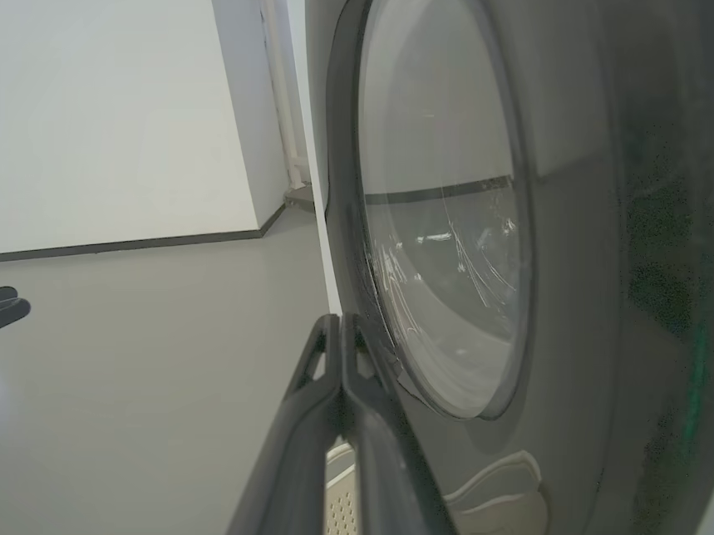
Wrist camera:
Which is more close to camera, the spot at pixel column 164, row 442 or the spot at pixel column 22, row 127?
spot at pixel column 164, row 442
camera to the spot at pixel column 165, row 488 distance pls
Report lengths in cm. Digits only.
61
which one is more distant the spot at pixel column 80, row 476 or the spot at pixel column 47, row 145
spot at pixel column 47, row 145
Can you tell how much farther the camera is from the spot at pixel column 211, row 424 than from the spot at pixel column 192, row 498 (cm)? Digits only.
13
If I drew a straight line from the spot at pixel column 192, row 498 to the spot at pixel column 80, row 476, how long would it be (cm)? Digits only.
21
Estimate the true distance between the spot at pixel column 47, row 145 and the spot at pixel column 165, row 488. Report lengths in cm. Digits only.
144
